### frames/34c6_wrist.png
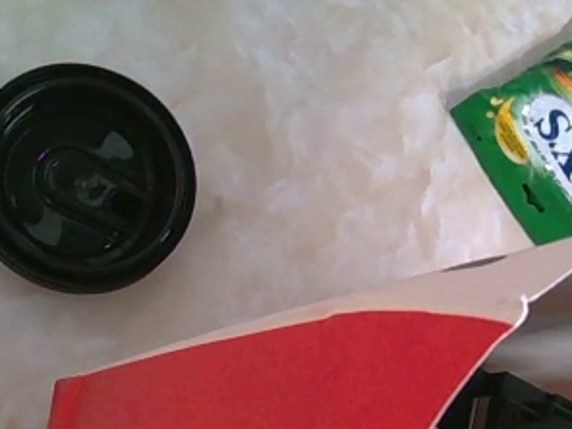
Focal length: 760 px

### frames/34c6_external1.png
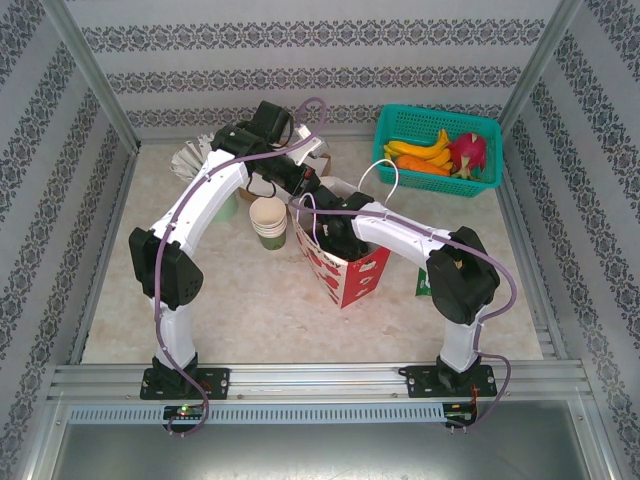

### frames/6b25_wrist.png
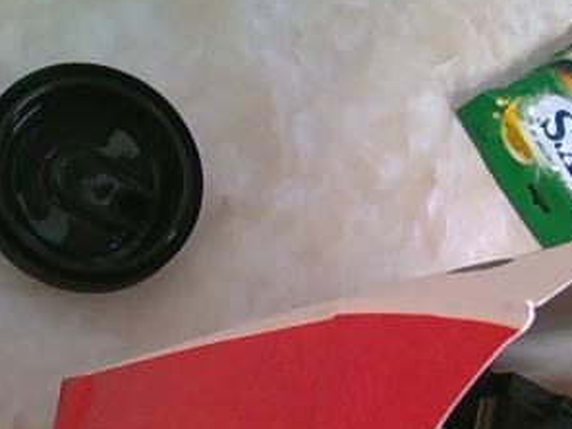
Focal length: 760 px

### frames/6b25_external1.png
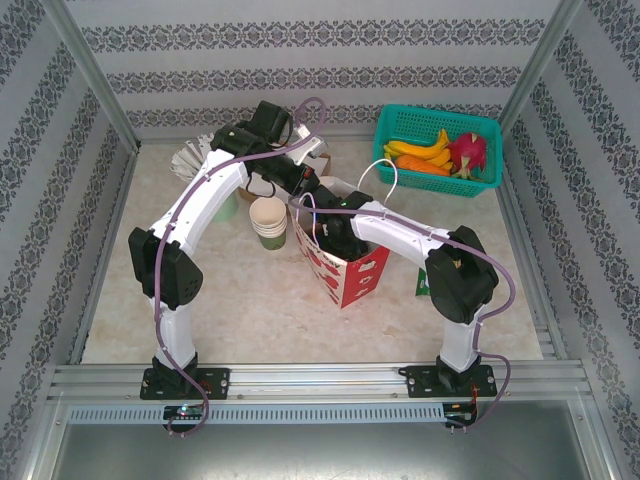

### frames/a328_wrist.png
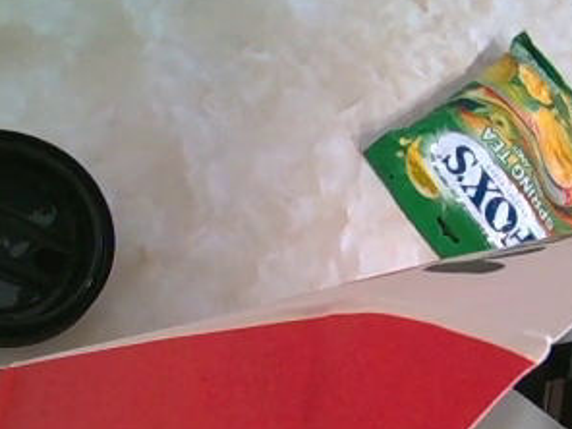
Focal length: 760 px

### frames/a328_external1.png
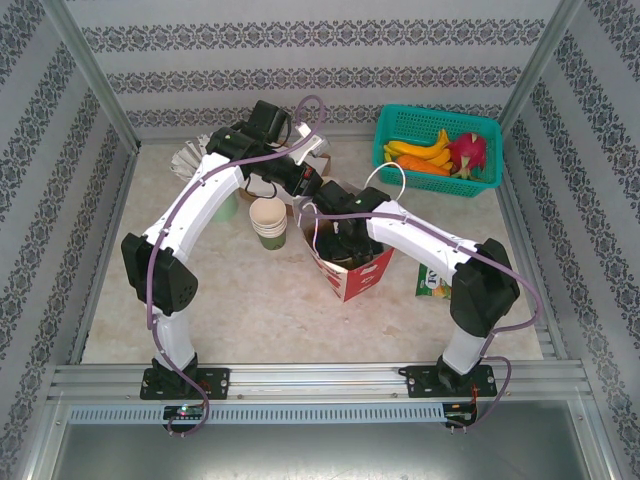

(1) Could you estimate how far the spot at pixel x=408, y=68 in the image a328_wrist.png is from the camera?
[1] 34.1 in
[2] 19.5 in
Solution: 2
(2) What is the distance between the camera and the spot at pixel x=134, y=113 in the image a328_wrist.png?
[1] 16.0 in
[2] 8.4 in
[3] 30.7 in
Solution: 1
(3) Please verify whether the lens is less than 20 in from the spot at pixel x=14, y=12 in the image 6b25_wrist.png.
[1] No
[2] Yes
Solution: 2
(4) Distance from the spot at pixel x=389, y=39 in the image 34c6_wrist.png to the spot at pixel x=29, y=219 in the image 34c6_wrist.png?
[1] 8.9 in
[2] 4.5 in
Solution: 1
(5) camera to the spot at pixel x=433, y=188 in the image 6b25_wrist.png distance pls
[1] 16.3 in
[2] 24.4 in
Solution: 1
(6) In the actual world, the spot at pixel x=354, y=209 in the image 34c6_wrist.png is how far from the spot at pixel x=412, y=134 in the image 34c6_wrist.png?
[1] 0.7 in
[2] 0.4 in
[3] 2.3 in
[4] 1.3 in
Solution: 3
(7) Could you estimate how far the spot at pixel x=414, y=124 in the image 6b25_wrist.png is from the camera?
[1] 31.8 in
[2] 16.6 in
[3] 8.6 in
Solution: 2
